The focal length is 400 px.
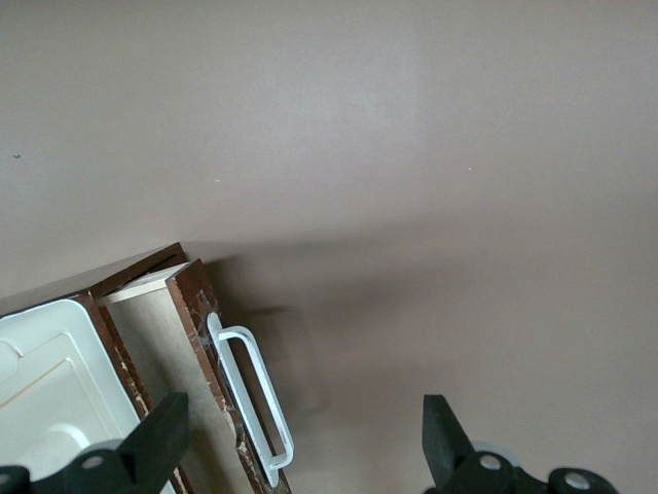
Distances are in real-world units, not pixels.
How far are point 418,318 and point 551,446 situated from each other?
1.017 ft

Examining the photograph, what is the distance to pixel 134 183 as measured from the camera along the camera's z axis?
0.516 m

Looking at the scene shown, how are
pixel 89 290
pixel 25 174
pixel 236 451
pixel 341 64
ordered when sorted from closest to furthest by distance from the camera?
1. pixel 89 290
2. pixel 236 451
3. pixel 341 64
4. pixel 25 174

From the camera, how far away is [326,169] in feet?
1.677

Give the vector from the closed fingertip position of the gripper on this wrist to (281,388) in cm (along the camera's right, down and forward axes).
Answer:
(-6.4, 15.0, 43.1)

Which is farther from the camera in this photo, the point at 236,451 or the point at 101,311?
the point at 236,451

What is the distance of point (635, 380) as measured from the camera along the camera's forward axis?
1.940 ft

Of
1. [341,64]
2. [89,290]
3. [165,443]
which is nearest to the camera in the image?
[165,443]

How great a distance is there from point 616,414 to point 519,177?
0.404 metres

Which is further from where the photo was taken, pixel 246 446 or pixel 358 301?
pixel 358 301

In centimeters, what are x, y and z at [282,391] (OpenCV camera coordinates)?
(-7.5, 20.7, 59.5)

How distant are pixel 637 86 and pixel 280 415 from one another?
1.885 feet

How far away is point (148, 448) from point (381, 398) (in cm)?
52.7

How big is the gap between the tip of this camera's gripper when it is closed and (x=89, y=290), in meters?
0.272

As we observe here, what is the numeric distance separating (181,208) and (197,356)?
22.9cm

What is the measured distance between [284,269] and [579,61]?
44.9 centimetres

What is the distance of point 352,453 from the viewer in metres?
0.624

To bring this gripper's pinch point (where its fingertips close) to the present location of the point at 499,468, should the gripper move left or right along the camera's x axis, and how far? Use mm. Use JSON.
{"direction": "right", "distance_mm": 54}

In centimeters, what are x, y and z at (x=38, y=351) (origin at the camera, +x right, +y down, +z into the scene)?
(-21.5, 7.2, 28.9)

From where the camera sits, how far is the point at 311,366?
584 millimetres

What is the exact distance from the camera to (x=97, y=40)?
47.3 centimetres

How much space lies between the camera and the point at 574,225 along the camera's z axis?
0.531 metres

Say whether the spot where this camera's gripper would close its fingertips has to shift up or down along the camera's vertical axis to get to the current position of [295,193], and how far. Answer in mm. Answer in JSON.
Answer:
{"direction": "up", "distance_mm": 129}

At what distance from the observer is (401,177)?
51.4 centimetres

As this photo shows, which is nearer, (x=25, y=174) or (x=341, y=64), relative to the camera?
(x=341, y=64)

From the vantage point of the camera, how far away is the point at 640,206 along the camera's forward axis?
524 mm

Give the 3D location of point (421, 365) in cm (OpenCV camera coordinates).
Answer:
(13.0, 16.5, 58.4)
